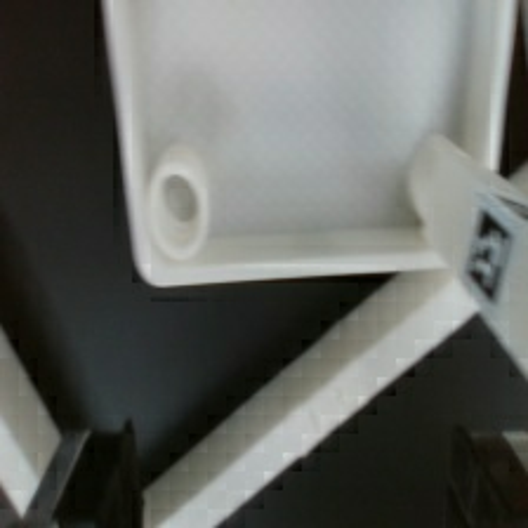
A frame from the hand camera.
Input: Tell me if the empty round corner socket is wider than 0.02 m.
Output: Yes
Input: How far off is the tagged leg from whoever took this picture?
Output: Approximately 0.176 m
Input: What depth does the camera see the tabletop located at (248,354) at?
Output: Approximately 0.269 m
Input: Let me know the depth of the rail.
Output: Approximately 0.247 m
